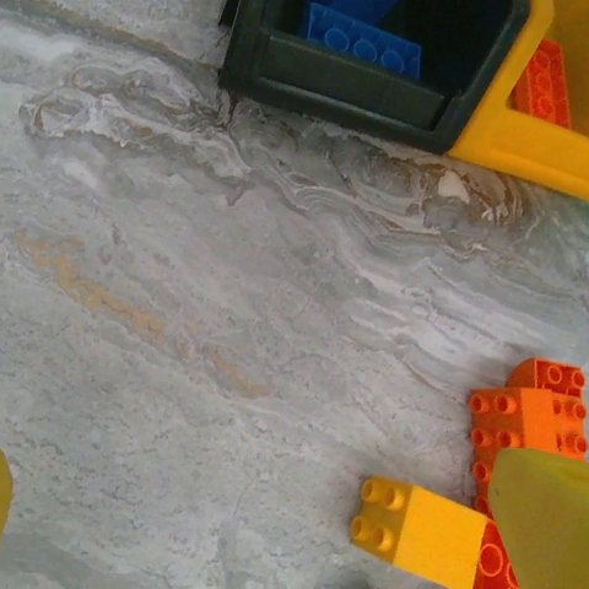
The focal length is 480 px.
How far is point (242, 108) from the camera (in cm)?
24.1
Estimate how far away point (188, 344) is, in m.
0.208
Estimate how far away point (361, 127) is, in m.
0.232
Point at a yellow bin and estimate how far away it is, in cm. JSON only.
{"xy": [582, 162], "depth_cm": 25.2}
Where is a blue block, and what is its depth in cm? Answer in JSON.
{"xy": [328, 27], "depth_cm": 23.9}
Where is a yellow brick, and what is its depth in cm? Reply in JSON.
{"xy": [417, 530], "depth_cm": 18.9}
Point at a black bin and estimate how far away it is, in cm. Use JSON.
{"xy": [274, 66], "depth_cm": 20.8}
